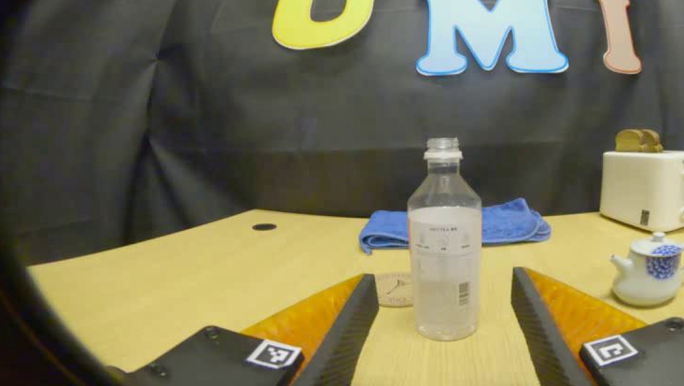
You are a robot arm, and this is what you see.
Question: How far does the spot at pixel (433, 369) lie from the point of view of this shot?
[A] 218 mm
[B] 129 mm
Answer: [A]

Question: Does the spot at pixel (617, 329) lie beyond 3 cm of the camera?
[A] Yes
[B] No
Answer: [A]

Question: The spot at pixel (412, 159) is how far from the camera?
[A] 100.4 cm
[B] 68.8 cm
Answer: [B]

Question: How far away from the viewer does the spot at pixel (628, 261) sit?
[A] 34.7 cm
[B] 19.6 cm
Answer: [B]

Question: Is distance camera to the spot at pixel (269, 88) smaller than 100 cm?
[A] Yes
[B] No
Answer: [A]

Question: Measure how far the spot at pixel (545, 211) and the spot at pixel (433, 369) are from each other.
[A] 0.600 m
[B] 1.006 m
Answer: [A]

